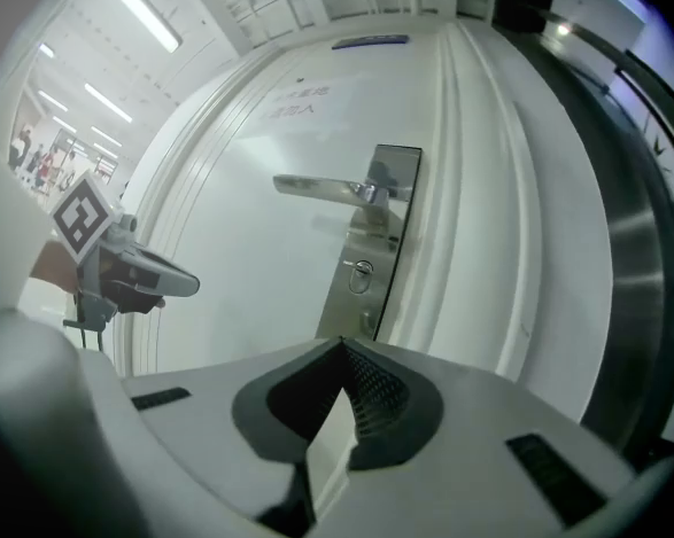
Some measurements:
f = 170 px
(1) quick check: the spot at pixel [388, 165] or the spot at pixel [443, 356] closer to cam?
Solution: The spot at pixel [443, 356].
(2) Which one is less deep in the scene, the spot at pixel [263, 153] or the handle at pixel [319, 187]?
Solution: The handle at pixel [319, 187].
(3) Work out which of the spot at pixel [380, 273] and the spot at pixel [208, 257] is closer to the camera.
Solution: The spot at pixel [380, 273].
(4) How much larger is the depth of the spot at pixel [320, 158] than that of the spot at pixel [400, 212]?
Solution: 6.2 cm.
